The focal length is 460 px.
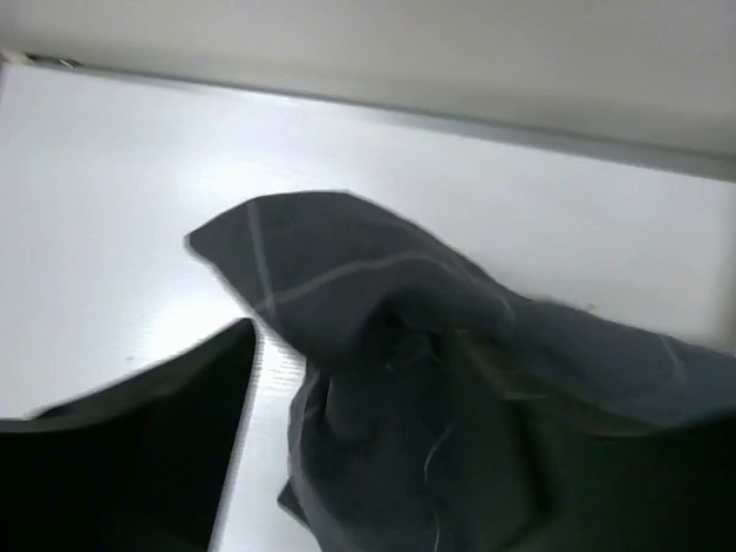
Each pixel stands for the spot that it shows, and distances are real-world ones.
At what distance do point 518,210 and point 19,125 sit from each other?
1.437 ft

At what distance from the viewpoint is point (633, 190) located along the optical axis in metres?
0.420

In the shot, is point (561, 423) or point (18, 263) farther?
point (18, 263)

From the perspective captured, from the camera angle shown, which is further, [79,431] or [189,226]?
[189,226]

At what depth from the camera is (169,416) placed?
3.64 inches

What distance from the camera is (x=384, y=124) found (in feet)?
1.349

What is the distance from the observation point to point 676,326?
409 mm

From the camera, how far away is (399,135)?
0.411 metres

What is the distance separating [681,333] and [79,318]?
52.0 cm

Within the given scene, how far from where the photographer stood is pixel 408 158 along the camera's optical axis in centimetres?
41.0

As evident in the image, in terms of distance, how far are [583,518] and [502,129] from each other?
402mm

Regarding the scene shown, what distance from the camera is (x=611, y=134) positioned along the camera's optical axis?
0.410m

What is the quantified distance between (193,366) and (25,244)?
0.373m

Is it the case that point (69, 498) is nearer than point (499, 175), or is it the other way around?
point (69, 498)

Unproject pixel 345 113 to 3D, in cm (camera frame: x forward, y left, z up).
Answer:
(41.0, 2.0, 14.5)

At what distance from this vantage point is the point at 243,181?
398 millimetres

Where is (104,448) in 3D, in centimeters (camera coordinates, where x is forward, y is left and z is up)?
(7.0, 4.0, -2.6)

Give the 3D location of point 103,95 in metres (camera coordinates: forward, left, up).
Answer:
(0.398, 0.230, 0.157)

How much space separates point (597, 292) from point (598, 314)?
2.0cm

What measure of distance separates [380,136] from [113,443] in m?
0.373

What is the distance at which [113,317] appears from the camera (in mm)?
382
